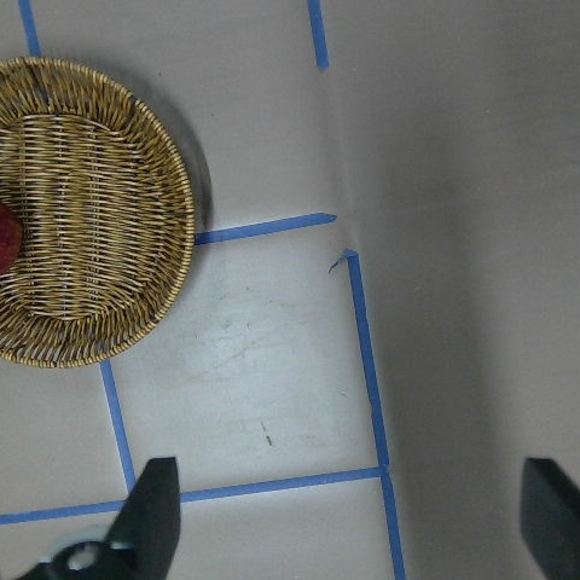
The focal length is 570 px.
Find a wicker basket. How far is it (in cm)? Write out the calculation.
Pixel: (42, 133)
Opposite edges: (48, 59), (48, 366)
Size in the image = 366 - 59 = 307 px
Real size: about 24.4 cm
Depth = focal length * real size / size in the image = 570 * 24.4 / 307 = 45.3 cm
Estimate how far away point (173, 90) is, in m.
0.467
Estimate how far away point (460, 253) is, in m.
0.475
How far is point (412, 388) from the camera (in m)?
0.495
